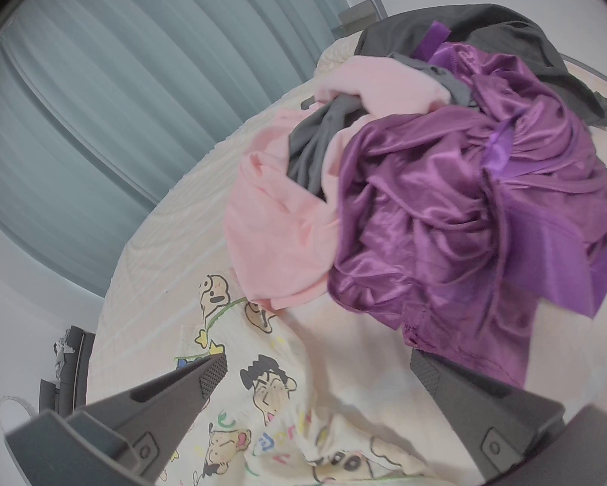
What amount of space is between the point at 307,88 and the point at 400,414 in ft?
2.741

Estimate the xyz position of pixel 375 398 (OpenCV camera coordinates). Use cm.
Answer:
(4.1, 9.0, 8.9)

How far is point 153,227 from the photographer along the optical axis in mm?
675

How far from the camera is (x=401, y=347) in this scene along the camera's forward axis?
99mm

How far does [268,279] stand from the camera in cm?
14.9

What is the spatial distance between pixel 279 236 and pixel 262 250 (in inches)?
0.77

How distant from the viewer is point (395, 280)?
0.098 meters

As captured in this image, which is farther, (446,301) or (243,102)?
(243,102)

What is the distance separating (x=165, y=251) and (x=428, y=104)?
20.69 inches

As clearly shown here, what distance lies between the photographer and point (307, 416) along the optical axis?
90mm

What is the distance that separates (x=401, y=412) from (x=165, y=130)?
146.4 centimetres

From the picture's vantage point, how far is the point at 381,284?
0.337 ft

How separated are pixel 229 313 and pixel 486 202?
0.177m

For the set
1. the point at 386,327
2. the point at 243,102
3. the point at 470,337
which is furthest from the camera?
the point at 243,102

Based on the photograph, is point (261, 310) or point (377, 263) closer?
point (377, 263)

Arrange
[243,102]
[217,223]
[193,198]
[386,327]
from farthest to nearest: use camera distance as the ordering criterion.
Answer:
[243,102]
[193,198]
[217,223]
[386,327]

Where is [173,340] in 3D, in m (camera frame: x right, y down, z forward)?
(-0.176, 0.127, 0.215)

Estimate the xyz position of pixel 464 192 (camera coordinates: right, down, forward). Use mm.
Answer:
(69, -23, 68)

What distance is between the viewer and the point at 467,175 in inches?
2.62

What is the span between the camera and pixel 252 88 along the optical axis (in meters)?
0.942

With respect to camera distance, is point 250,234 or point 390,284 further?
point 250,234

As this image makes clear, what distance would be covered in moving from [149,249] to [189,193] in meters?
0.222

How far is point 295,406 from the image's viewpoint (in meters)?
0.096
